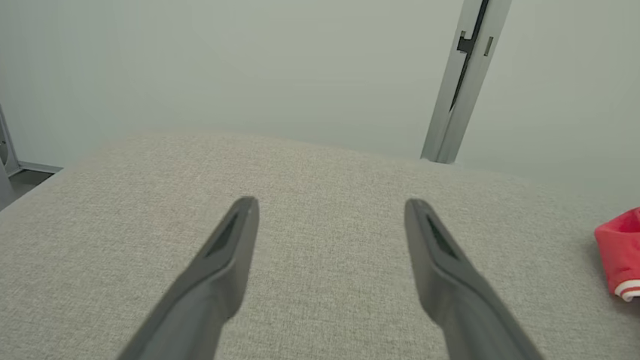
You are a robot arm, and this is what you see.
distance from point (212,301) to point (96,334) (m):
0.186
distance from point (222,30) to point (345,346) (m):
0.655
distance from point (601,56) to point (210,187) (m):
0.742
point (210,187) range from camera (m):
0.355
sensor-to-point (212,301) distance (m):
0.076
